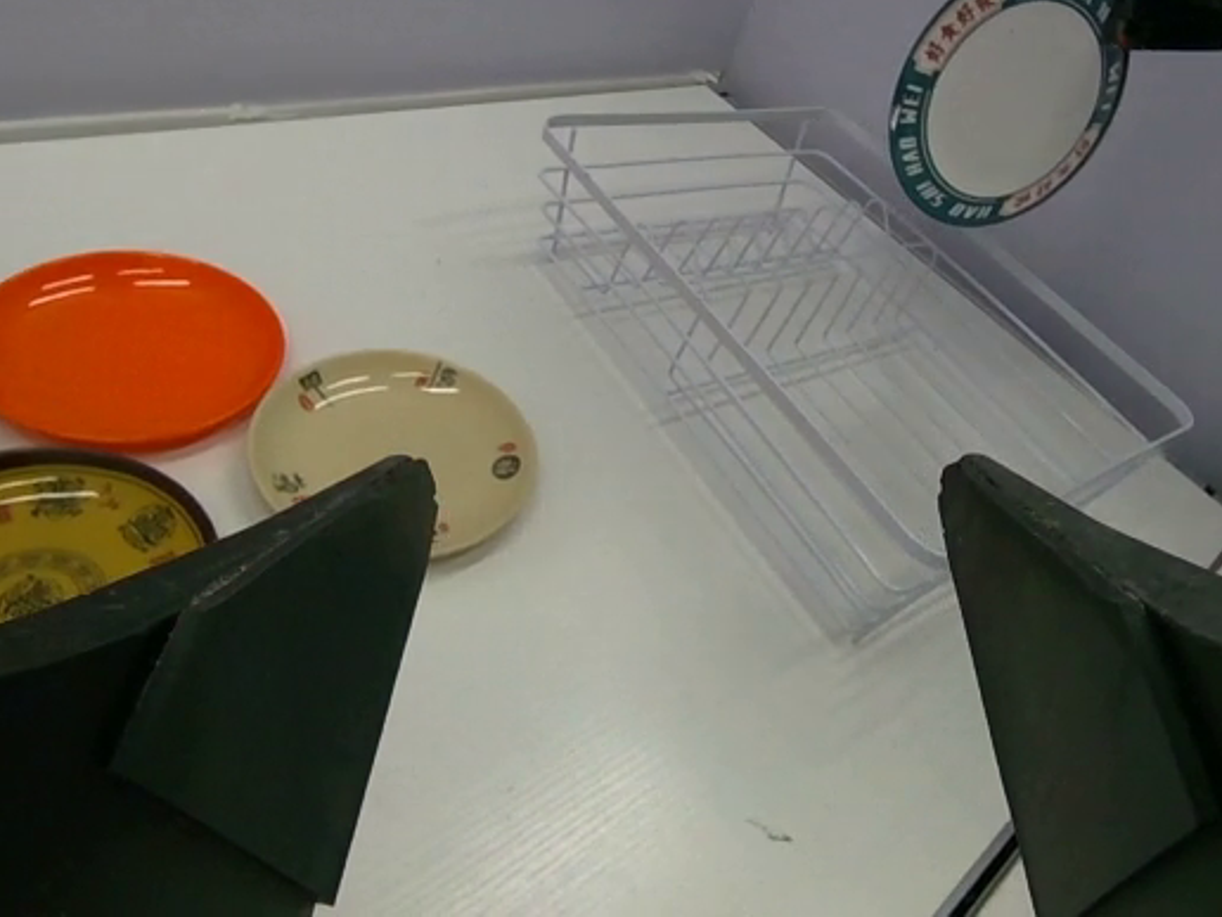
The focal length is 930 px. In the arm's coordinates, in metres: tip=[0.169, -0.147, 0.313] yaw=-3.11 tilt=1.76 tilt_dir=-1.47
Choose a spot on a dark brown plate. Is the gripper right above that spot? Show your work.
Dark brown plate: pixel (41, 539)
Spot straight below the gripper: below the picture
Offset right in the picture: about -0.214 m
Offset up in the picture: about 0.165 m
Picture right, in the arm's axes = (cos(yaw), sin(yaw)) = (cos(-3.11), sin(-3.11)) = (-1.000, -0.032)
Picture up, in the arm's axes = (-sin(yaw), cos(yaw)) = (0.032, -1.000)
Move = offset right * picture right + offset up * picture up = -0.214 * (-1.000, -0.032) + 0.165 * (0.032, -1.000) = (0.219, -0.158) m
Goal = tip + move = (0.169, -0.147) + (0.219, -0.158) = (0.388, -0.305) m
Distance to move = sqrt(0.219^2 + (-0.158)^2) = 0.270 m
Lined up (within 0.02 m)? 0.270 >= 0.02, so no
